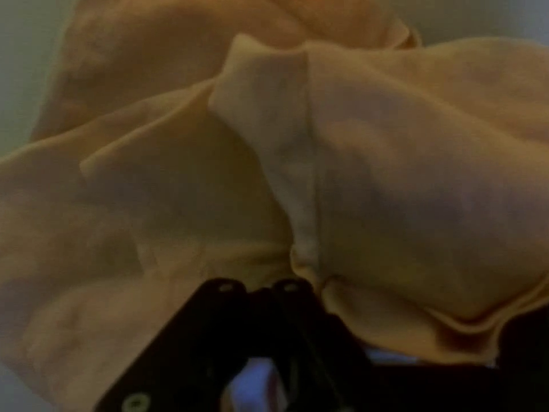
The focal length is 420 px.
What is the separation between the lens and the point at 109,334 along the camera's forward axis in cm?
18.2

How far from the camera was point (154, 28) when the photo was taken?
5.98 inches

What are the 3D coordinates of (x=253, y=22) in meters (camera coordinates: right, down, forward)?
(-0.008, -0.065, 0.148)

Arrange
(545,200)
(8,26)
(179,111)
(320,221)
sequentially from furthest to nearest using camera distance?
(8,26) > (179,111) > (320,221) > (545,200)

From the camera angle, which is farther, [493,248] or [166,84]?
[166,84]

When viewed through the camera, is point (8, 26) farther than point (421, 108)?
Yes

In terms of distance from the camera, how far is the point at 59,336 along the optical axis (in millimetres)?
192

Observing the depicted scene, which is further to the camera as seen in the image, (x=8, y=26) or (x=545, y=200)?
(x=8, y=26)

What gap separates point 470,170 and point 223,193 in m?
0.09

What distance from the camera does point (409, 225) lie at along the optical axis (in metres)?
0.12

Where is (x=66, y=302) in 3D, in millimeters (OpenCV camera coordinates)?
(-94, 44, 191)

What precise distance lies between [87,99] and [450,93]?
133 millimetres

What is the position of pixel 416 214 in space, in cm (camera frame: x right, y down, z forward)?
(3.9, 0.2, 11.4)

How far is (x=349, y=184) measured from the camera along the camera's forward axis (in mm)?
118

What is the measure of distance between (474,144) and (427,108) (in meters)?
0.01

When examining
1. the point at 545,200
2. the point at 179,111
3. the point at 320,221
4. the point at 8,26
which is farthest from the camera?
the point at 8,26

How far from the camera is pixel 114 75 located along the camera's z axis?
16.1cm

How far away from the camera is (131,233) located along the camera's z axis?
6.89 inches

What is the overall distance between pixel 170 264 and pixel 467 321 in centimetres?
11.3

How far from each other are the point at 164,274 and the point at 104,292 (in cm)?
3.3

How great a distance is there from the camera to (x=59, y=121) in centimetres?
17.3

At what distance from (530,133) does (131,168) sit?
13.3 centimetres

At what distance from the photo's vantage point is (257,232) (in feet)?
0.51
